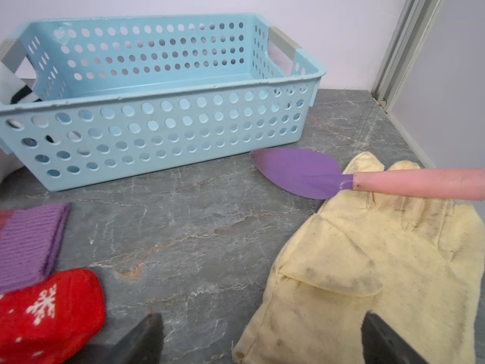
> Please state the horizontal and vertical adjustment that aligns the gripper's axis with the red snowflake sock at <4, 339>. Report lengths in millimetres.
Left 153 mm, then down 45 mm.
> Relative distance to fingertips: is the pink handle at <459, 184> or the beige glove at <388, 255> closer?
The beige glove.
> gripper pushed 40 mm where it points... still short of the red snowflake sock at <4, 339>? True or false?
False.
